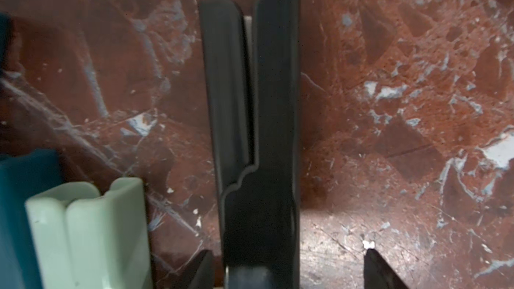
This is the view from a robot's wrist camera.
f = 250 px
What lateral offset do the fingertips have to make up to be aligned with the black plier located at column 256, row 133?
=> 11 millimeters to the left to line up with the black plier located at column 256, row 133.
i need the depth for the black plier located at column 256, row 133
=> The camera is 92 millimeters from the black plier located at column 256, row 133.
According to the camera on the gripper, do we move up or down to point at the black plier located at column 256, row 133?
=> Up in the wrist-cam view.
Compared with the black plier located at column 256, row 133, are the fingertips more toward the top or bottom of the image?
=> The fingertips are closer to the bottom edge than the black plier located at column 256, row 133.
